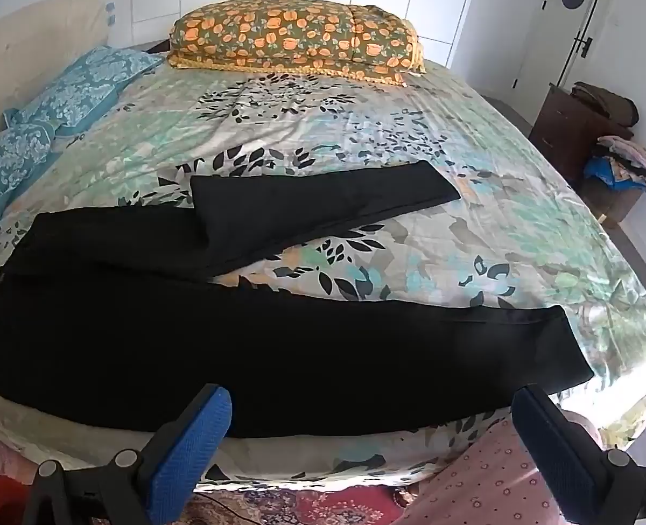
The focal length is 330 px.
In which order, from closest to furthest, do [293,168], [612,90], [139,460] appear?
1. [139,460]
2. [293,168]
3. [612,90]

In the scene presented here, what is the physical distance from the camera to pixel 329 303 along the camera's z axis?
40.1 cm

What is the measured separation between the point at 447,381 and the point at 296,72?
3.749 ft

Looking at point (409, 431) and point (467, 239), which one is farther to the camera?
point (467, 239)

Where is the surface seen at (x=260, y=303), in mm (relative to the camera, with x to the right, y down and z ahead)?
(-76, 48, 394)

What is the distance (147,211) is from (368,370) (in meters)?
0.461

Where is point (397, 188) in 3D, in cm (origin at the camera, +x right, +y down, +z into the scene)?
(13.5, -13.8, 59.0)

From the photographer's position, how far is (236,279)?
1.404 feet

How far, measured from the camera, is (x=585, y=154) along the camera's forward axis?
57.32 inches

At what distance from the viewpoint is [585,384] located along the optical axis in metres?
0.317

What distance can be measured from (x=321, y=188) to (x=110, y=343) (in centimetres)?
41.6

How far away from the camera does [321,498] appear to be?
583 mm

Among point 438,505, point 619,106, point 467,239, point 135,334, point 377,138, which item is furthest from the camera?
point 619,106

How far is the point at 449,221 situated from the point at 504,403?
0.336 m

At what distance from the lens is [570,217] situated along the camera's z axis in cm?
59.9

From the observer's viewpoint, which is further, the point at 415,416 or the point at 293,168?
the point at 293,168

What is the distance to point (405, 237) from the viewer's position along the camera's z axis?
0.509 metres

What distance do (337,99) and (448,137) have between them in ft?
1.140

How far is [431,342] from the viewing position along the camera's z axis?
36.3cm

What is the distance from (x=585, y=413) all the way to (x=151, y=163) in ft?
3.009

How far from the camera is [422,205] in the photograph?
1.854 feet

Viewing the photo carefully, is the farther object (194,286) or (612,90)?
(612,90)

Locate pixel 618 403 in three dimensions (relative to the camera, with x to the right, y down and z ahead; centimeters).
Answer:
(46.2, 21.7, 33.0)
